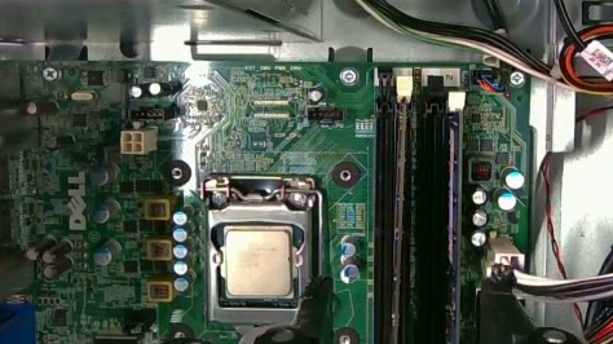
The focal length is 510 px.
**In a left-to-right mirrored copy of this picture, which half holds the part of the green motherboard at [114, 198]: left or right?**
right

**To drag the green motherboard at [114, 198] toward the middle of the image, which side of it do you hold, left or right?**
right

